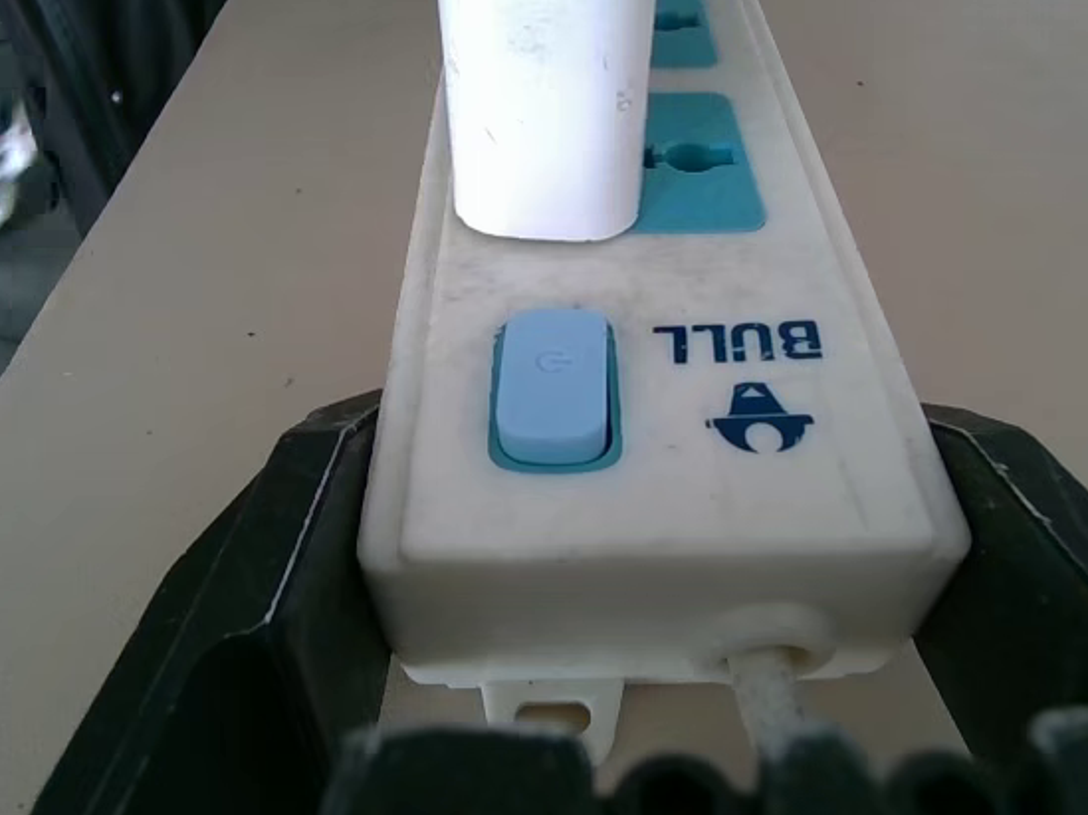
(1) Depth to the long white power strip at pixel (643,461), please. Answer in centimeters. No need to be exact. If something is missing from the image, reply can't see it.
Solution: 8
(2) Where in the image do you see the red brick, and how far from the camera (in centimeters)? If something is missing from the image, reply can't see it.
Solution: can't see it
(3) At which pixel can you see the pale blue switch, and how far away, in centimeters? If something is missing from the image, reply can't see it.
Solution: (551,385), 8 cm
